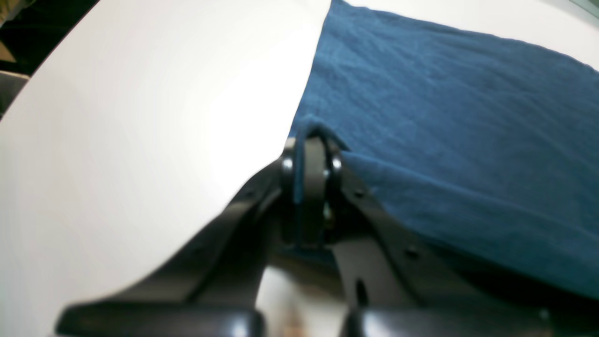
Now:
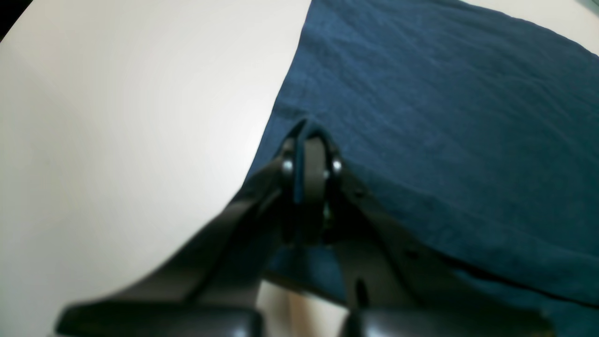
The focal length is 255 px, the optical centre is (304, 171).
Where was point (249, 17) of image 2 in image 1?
[267, 49]
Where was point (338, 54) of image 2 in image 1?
[345, 78]
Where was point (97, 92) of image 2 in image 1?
[142, 117]
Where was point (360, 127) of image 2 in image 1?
[366, 140]
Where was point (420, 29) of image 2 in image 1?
[418, 53]
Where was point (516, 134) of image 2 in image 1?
[509, 142]
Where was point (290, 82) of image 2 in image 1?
[305, 103]
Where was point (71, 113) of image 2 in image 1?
[121, 134]
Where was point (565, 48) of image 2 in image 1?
[553, 63]
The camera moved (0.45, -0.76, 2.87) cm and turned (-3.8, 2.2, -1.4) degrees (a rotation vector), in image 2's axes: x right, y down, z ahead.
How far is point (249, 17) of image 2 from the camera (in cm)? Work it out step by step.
Same point in image 1: (267, 49)
Lens distortion: small
Corrected for the turn = (267, 49) rotated by (3.8, -2.2, 1.4) degrees = (259, 26)
Shift in x = 259 - 249 = 10 px
Pixels from centre = 259 - 304 = -45 px
Depth = (focal length × move right - pixels from centre × move ahead) / shift = (255 × 0.45 - (-45) × 2.87) / 10 = (114.75 - (-129.15)) / 10 = 243.9 / 10 = 24.4 cm
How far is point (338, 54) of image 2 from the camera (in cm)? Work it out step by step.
Same point in image 1: (345, 78)
Lens distortion: small
Corrected for the turn = (345, 78) rotated by (3.8, -2.2, 1.4) degrees = (338, 60)
Shift in y = 60 - 54 = 6 px, too small to triangulate
Estimated depth ≈ 22.4 cm
